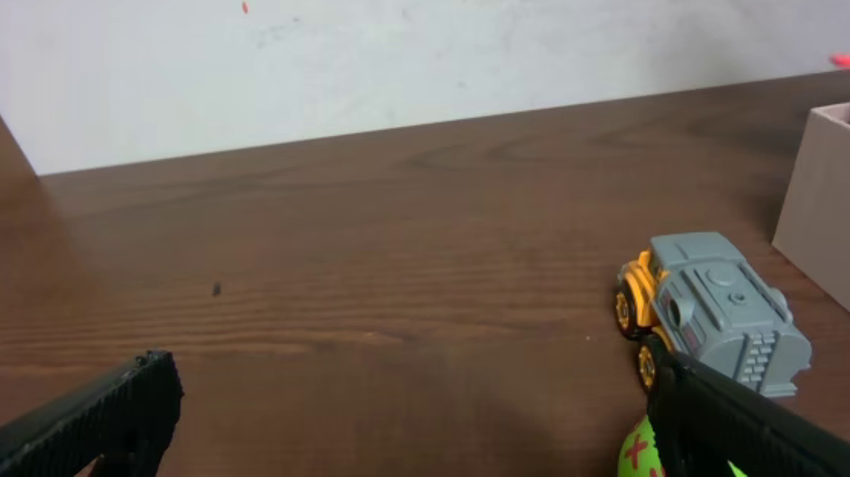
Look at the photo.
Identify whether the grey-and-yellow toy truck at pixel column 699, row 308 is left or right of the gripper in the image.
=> right
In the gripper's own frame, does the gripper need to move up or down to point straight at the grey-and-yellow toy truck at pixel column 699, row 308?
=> down
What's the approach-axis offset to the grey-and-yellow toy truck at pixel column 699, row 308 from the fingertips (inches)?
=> 4.4
